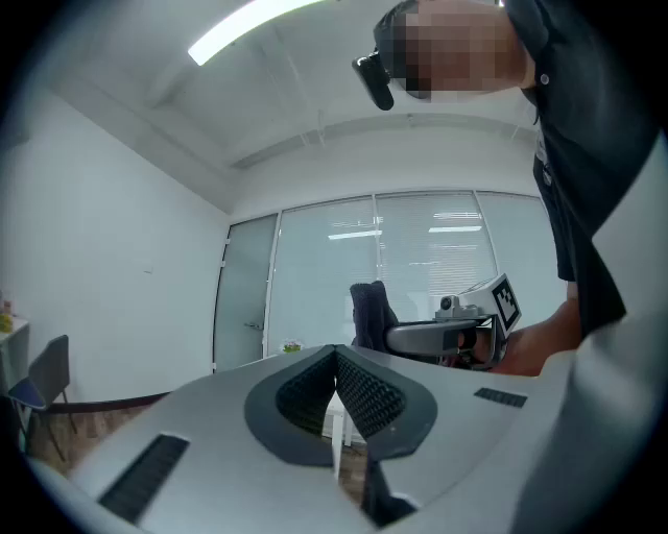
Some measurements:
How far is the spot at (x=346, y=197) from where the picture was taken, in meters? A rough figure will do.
~1.6 metres.
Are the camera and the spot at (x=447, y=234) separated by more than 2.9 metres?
No.
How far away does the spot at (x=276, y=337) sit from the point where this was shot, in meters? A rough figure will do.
~1.4 metres.
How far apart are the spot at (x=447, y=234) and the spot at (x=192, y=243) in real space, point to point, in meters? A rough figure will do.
~2.7 metres.
